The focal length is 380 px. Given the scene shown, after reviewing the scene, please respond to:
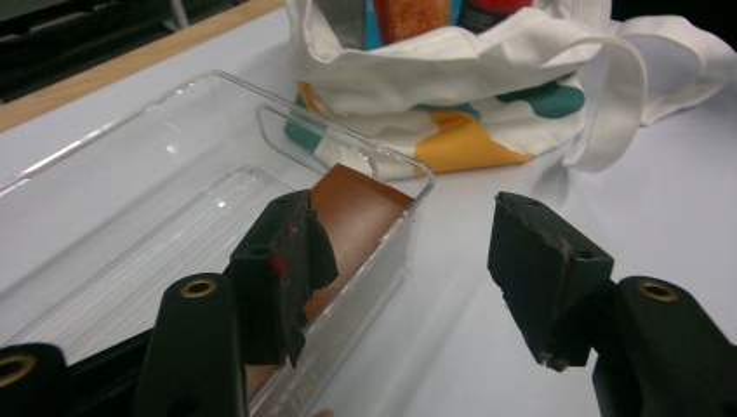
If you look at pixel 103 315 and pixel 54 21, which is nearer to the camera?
pixel 103 315

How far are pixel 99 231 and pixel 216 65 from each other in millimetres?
207

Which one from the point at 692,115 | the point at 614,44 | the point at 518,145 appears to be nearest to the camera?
the point at 614,44

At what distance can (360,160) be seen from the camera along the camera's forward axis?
0.268 m

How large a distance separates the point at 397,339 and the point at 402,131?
0.143 meters

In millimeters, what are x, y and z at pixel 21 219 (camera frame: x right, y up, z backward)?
(-231, -7, -249)

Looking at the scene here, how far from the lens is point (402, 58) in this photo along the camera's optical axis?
21.1cm

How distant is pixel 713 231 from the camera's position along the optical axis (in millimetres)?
250

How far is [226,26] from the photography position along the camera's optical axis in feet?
1.529

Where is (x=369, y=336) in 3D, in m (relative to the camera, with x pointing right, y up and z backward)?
(0.000, -0.069, -0.205)

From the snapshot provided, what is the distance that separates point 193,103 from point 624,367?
35.0cm

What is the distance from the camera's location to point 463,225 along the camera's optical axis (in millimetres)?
252

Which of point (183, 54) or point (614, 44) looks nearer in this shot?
point (614, 44)

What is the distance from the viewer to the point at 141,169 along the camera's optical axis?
0.924 feet

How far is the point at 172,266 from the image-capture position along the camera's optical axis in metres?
0.229

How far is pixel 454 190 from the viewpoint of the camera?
0.272 metres

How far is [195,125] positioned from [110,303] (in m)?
0.159

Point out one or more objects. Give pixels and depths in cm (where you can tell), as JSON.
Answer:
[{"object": "clear plastic tray", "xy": [131, 190]}, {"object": "white tote bag", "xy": [487, 52], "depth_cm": 21.8}]
